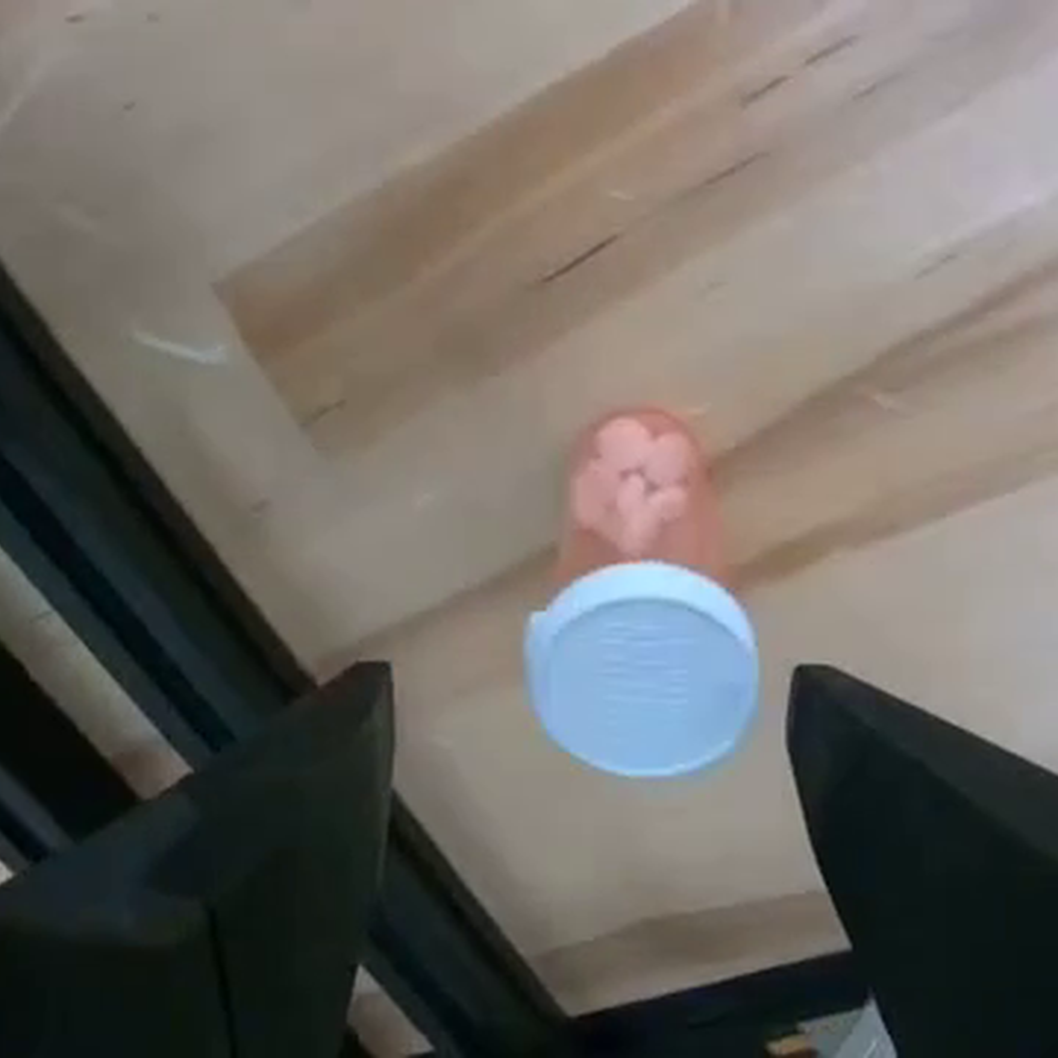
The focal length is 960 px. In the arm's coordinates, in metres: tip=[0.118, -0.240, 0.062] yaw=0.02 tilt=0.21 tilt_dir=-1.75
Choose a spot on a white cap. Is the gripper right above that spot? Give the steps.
White cap: at (639, 642)
Where the gripper would land: (593, 653)
Gap right in the image ≈ 0.006 m
Gap up in the image ≈ 0.002 m
Image right, in the arm's axes = (cos(yaw), sin(yaw)) = (cos(0.02), sin(0.02)) = (1.000, 0.020)
Image up, in the arm's axes = (-sin(yaw), cos(yaw)) = (-0.020, 1.000)
Move = gap right × image right + gap up × image up = 0.006 × (1.000, 0.020) + 0.002 × (-0.020, 1.000) = (0.006, 0.002) m
Target = tip + move = (0.118, -0.240) + (0.006, 0.002) = (0.124, -0.238) m
Length of the move = √(0.006² + 0.002²) = 0.006 m
Lined up (within 0.02 m)? 0.006 < 0.02, so yes
